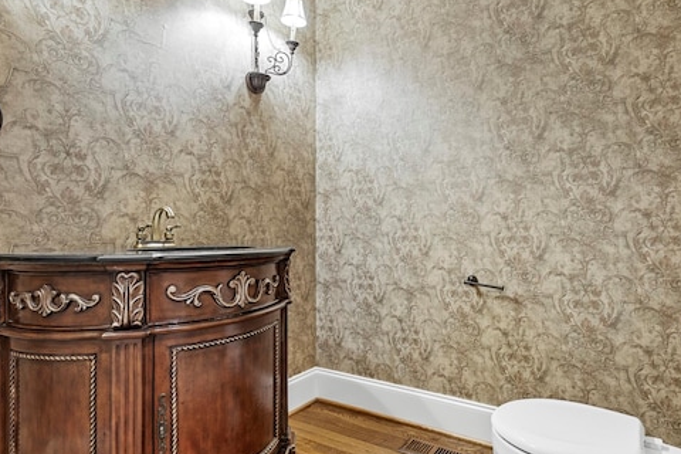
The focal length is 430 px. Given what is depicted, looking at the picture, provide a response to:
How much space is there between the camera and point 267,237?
7.47 ft

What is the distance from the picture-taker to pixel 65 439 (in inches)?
47.7

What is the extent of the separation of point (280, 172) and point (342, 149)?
1.30ft

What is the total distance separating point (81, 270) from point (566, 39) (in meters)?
2.01

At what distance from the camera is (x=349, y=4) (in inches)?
96.4

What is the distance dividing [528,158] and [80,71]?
1.82 metres

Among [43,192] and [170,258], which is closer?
[170,258]

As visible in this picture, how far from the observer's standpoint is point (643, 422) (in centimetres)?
166

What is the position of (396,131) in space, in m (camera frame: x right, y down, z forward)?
(0.31, -0.52, 2.28)

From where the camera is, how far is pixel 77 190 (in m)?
1.58

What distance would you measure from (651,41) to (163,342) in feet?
6.82

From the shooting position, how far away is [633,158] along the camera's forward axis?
5.42 ft

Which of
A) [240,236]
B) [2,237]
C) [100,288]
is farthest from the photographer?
[240,236]

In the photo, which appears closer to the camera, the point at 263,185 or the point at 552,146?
the point at 552,146

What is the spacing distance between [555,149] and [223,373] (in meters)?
1.61

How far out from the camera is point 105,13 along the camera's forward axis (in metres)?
1.63

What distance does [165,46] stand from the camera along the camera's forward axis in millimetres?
1821

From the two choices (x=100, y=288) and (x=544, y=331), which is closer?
(x=100, y=288)

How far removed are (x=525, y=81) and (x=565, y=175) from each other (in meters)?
0.47

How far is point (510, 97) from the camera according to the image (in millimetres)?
1927

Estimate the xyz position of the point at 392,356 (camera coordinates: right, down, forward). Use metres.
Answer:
(0.29, 0.71, 2.33)

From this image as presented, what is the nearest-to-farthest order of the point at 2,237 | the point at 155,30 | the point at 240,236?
the point at 2,237 → the point at 155,30 → the point at 240,236

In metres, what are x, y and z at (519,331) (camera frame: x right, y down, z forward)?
(0.84, 0.49, 1.93)
